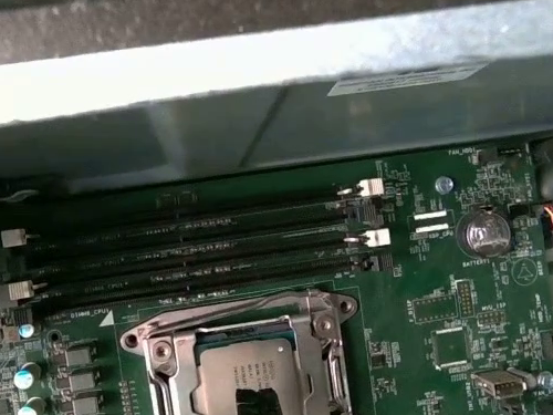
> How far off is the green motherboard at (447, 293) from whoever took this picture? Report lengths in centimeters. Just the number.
20
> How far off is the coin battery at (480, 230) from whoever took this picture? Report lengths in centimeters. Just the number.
19
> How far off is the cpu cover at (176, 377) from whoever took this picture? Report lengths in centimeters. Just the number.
18
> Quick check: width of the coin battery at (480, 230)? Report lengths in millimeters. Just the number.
23
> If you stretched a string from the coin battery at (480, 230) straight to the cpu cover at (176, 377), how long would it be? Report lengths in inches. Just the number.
6
